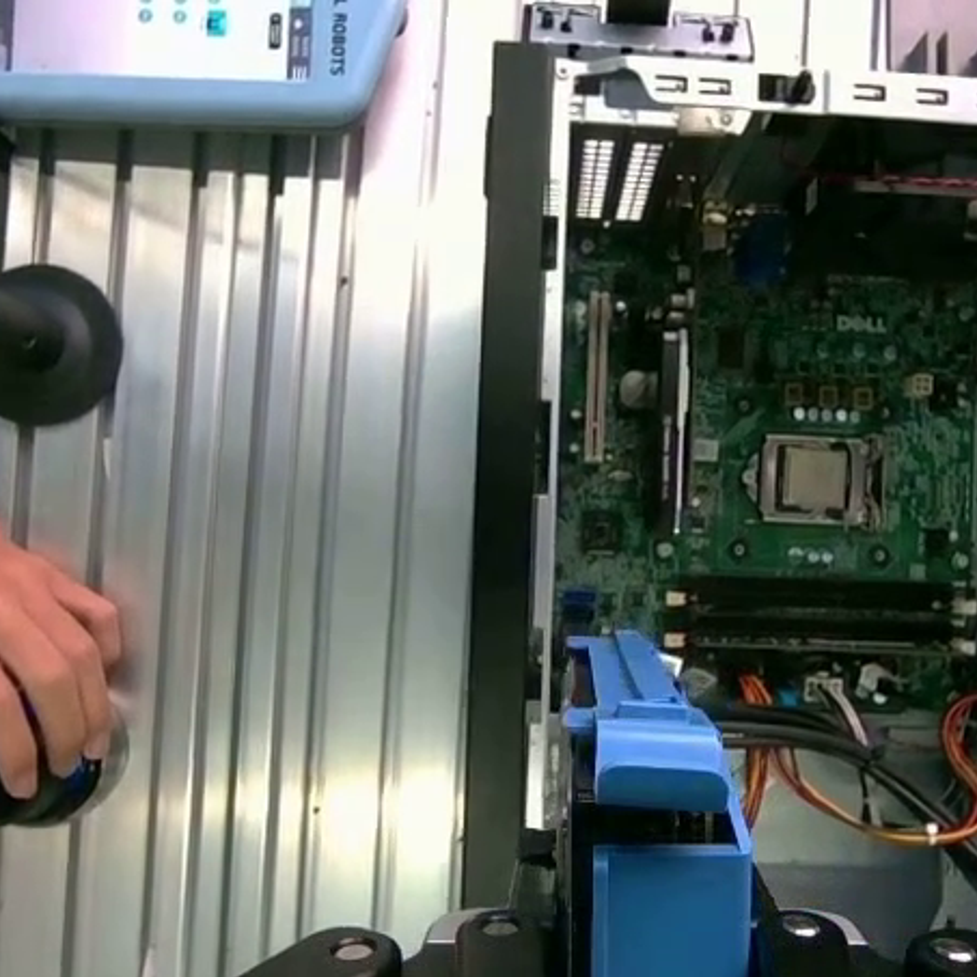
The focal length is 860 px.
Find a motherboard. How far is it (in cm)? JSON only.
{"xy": [768, 479], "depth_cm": 43.8}
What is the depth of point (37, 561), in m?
0.42
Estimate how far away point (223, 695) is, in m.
0.44
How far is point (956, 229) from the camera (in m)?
0.35
